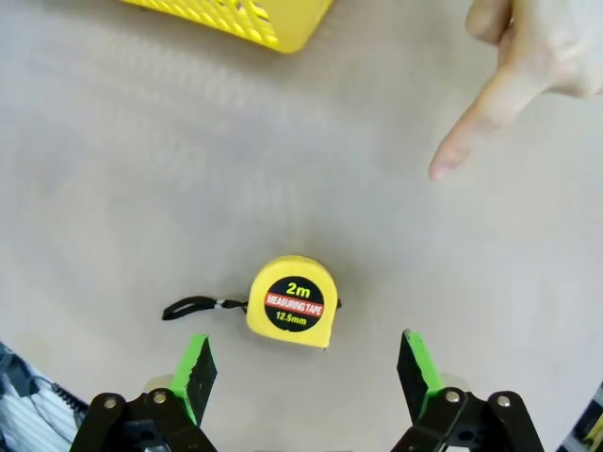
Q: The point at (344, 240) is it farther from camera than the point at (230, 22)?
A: Yes
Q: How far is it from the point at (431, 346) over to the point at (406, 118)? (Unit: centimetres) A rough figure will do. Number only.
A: 17
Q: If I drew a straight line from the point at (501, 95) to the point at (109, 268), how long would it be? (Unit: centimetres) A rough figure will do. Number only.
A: 27
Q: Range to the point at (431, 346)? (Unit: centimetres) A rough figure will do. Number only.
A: 25
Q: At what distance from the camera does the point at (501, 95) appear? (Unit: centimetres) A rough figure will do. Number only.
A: 12
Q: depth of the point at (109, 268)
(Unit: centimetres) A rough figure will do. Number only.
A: 24
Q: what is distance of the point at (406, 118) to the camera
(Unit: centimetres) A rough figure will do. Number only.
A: 22
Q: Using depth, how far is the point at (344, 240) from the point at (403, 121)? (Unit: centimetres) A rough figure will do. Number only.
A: 9
